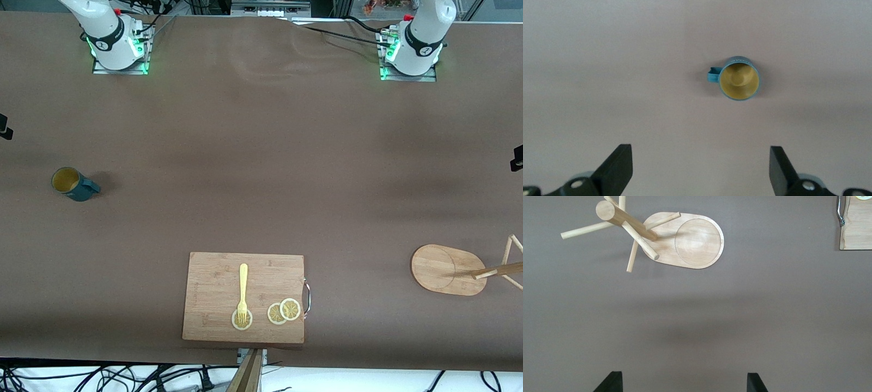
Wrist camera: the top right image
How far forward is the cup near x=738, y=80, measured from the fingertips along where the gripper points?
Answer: Approximately 389 mm.
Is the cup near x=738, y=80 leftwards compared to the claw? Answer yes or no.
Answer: No.
